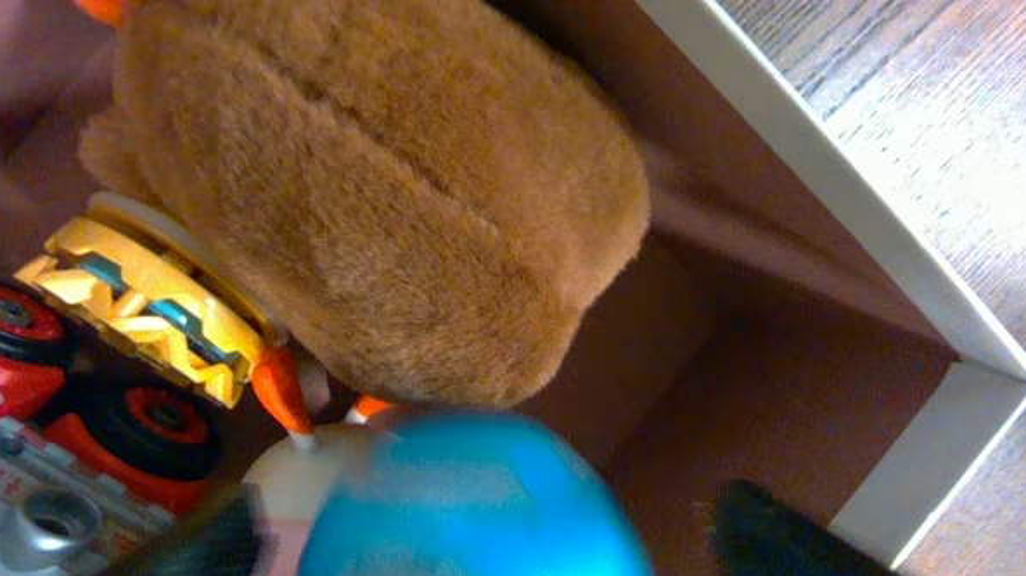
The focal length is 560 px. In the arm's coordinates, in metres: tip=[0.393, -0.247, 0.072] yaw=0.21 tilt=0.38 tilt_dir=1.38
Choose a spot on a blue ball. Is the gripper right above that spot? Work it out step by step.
Blue ball: at (459, 502)
Going straight down, the gripper lands at: (491, 511)
Error right in the picture: about -0.007 m
Error up in the picture: about 0.008 m
Picture right, in the arm's axes = (cos(yaw), sin(yaw)) = (cos(0.21), sin(0.21)) = (0.978, 0.208)
Picture up, in the arm's axes = (-sin(yaw), cos(yaw)) = (-0.208, 0.978)
Move = error right * picture right + error up * picture up = -0.007 * (0.978, 0.208) + 0.008 * (-0.208, 0.978) = (-0.009, 0.006) m
Goal = tip + move = (0.393, -0.247) + (-0.009, 0.006) = (0.384, -0.241) m
Length of the move = sqrt((-0.009)^2 + 0.006^2) = 0.011 m
Lined up (within 0.02 m)? 0.011 < 0.02, so yes
